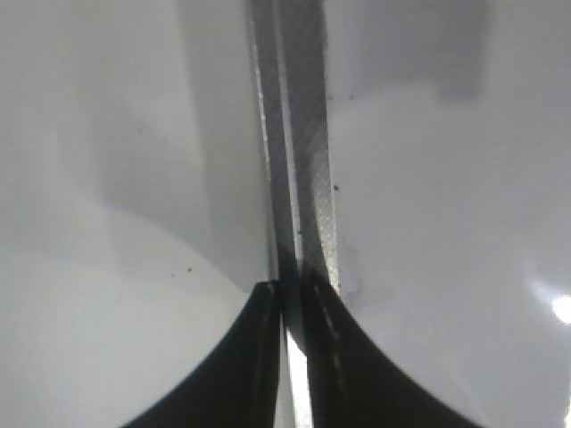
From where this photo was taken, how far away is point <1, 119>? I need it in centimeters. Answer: Approx. 12.1 cm.
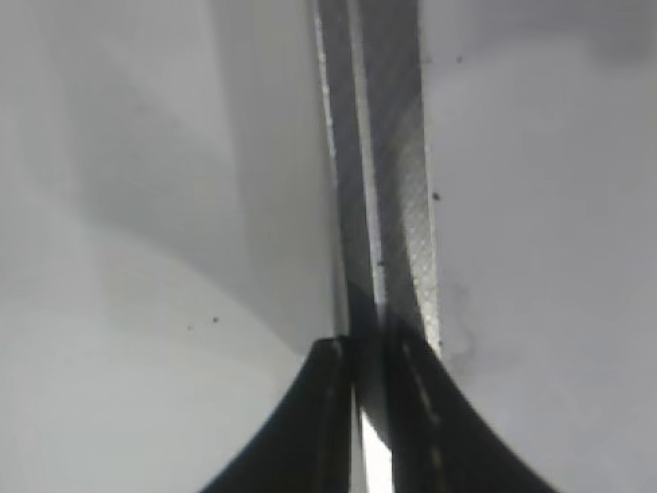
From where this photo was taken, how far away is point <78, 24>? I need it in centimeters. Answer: Approx. 12.0 cm.
